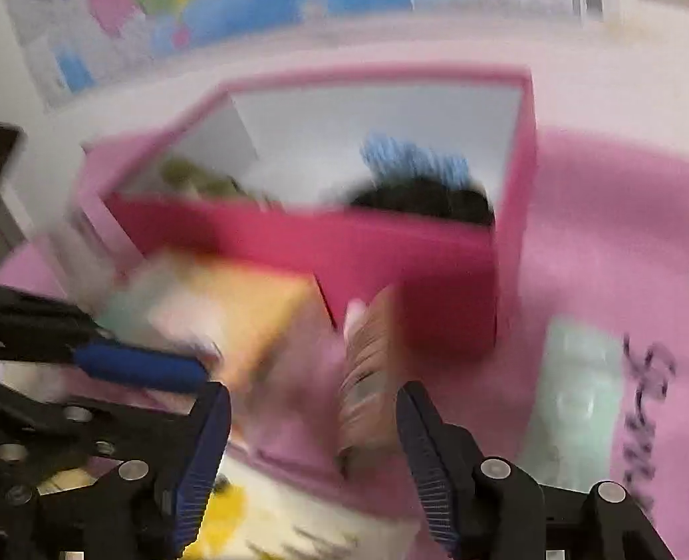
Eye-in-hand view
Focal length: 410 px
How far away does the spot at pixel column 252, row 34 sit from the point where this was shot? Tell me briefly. The camera is 35.0 cm from the spot at pixel column 252, row 34.
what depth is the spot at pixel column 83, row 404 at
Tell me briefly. Around 10.4 cm.
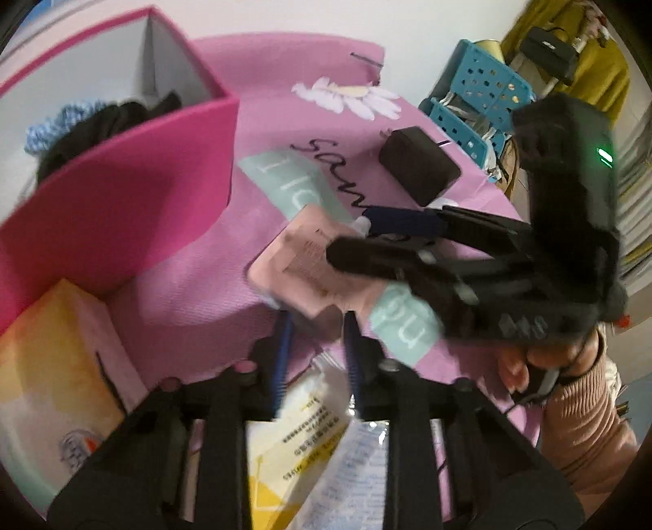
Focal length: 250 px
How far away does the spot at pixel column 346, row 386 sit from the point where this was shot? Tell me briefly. The camera is 11.6 cm from the spot at pixel column 346, row 386.
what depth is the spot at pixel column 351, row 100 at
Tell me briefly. Around 25.9 cm.
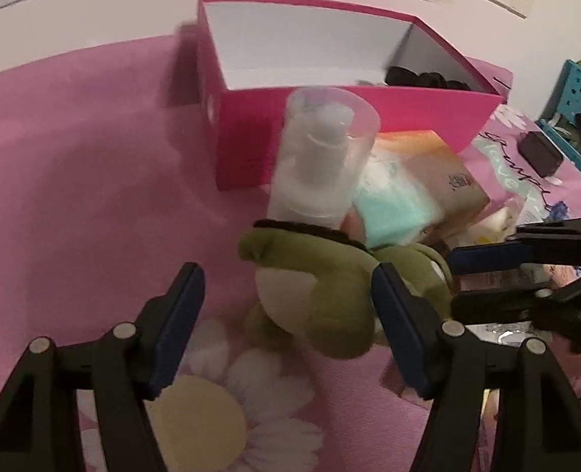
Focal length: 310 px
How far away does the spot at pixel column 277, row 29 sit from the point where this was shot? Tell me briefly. The camera is 28.2 cm from the spot at pixel column 277, row 29.
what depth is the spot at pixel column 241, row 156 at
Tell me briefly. Around 20.5 cm.
